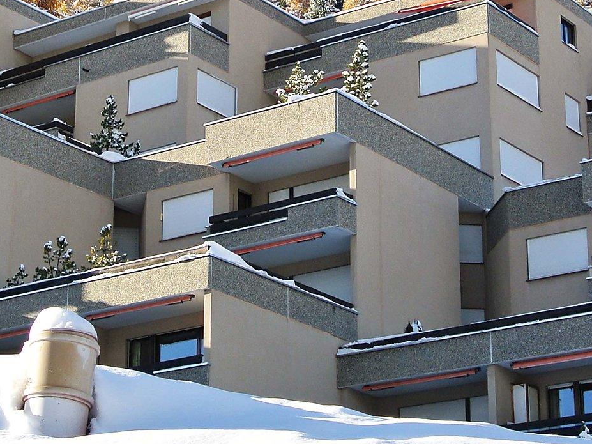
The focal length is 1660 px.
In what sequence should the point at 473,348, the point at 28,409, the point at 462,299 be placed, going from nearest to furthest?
the point at 28,409, the point at 473,348, the point at 462,299

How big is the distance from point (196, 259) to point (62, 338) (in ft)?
52.7

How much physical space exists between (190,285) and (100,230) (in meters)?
9.13

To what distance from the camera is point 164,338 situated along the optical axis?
3991 cm

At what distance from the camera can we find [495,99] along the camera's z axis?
49.5 meters

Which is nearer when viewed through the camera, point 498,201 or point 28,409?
point 28,409

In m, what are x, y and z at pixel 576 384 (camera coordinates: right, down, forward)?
(6.58, 3.82, 39.29)

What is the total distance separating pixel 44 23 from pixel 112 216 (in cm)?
1419

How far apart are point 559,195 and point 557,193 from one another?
8cm

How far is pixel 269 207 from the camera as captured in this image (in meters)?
42.6

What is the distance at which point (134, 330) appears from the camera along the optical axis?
133 ft

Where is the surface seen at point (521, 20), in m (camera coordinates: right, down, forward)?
(7.23, -6.47, 53.14)

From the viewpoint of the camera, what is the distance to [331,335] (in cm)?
4058

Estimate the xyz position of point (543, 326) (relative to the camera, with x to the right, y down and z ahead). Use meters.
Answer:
(5.69, 2.41, 38.44)

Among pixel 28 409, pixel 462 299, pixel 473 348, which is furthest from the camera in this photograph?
pixel 462 299

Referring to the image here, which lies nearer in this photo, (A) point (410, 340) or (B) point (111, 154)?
(A) point (410, 340)

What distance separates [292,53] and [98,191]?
10.4 metres

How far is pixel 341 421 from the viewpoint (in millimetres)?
22974

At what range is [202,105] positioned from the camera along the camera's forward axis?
51555 mm

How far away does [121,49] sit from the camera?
5314 cm

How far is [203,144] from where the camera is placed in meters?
45.7

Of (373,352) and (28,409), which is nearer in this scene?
(28,409)

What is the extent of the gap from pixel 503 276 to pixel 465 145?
5178 millimetres
